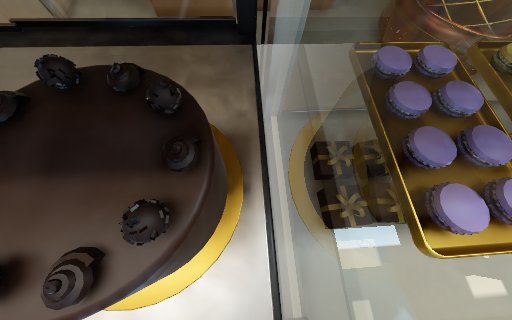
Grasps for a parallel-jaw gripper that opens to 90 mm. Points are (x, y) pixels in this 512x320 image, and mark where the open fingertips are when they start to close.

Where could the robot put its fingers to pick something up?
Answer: [[148, 154], [214, 154]]

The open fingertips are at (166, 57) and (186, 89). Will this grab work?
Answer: No

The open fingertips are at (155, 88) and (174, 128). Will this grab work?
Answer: Yes

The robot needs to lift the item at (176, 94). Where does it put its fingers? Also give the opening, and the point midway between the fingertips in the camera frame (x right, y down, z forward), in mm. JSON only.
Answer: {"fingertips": [[149, 124], [186, 85]], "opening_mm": 46, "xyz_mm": [-70, -45, 147]}

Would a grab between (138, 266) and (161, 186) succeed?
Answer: Yes

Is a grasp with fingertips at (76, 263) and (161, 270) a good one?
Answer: No

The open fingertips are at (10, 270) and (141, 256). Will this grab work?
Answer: No

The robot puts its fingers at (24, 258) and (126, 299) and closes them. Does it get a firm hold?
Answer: Yes

